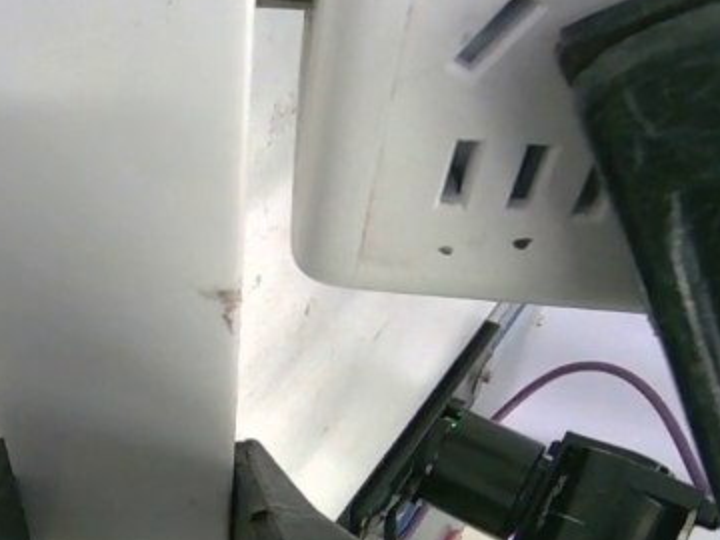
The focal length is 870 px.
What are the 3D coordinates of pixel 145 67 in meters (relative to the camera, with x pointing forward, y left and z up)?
(0.077, 0.019, 0.018)

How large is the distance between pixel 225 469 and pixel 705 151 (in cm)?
7.0

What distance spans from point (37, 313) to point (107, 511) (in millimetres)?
39

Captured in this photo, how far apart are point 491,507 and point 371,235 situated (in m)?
0.428

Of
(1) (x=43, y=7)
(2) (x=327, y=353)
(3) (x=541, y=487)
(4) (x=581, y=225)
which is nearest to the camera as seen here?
(1) (x=43, y=7)

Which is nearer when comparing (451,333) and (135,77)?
(135,77)

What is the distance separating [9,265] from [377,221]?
3.9cm

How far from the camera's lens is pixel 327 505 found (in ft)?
1.312

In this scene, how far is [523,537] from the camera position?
19.10 inches

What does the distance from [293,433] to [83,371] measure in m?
0.216

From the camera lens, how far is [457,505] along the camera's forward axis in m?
0.502

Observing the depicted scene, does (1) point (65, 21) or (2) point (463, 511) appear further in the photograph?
(2) point (463, 511)

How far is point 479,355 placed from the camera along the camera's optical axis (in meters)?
0.564

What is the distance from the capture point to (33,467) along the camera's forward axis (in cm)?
11.1

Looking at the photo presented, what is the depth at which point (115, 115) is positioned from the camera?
8.0 centimetres

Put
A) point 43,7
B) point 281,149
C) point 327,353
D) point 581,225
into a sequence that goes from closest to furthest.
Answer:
point 43,7 < point 581,225 < point 281,149 < point 327,353

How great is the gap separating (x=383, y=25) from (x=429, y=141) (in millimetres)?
12

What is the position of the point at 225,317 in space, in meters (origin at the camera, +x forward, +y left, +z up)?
(0.098, 0.015, -0.005)

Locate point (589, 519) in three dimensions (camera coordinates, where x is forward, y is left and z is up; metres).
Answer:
(0.467, -0.114, -0.128)

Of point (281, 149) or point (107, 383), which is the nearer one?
point (107, 383)

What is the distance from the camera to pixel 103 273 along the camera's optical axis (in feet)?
0.300

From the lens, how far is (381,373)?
0.393 metres

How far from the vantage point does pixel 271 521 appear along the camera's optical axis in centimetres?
10.0
